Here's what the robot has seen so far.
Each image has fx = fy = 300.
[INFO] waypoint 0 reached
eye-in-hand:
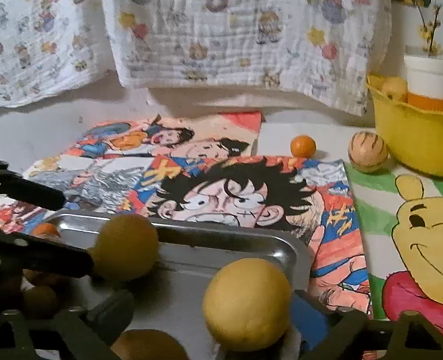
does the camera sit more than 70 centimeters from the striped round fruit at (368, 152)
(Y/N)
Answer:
N
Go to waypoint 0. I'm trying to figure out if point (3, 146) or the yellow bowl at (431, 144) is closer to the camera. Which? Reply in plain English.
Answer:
The yellow bowl at (431, 144) is closer to the camera.
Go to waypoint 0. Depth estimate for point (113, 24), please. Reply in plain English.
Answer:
It's roughly 43.1 centimeters from the lens.
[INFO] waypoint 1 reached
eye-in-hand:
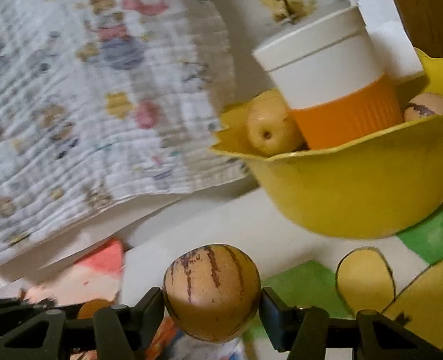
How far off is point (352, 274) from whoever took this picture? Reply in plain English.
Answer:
18.4 centimeters, roughly.
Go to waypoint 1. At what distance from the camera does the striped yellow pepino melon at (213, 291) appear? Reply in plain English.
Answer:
Somewhere near 12.0 centimeters.
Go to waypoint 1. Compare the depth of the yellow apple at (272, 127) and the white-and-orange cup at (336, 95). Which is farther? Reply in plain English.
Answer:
The yellow apple, I'd say.
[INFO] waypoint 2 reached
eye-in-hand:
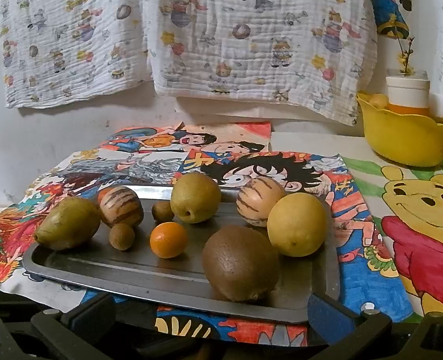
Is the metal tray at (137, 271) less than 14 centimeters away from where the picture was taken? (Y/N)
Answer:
N
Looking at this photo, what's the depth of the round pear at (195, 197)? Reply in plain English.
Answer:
The depth is 30.5 centimeters.
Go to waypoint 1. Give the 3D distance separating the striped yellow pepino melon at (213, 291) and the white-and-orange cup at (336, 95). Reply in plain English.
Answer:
Around 13.5 centimeters, point to point.
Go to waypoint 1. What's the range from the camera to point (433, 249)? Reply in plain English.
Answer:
Depth: 16.2 centimeters.
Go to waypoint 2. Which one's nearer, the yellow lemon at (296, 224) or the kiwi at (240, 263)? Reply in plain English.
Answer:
The closer one is the kiwi.
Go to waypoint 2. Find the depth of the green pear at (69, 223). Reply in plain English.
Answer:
Close to 27.1 centimeters.
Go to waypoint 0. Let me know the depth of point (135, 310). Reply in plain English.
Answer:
That's 21.1 centimeters.
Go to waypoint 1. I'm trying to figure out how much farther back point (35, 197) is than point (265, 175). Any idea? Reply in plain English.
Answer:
Approximately 10.6 centimeters.
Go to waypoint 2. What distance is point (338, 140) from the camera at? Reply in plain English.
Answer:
58.9 centimeters or so.
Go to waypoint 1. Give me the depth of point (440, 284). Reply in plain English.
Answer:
Point (440, 284) sits about 13.9 centimeters away.
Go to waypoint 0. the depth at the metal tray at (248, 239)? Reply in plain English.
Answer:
It's 25.6 centimeters away.
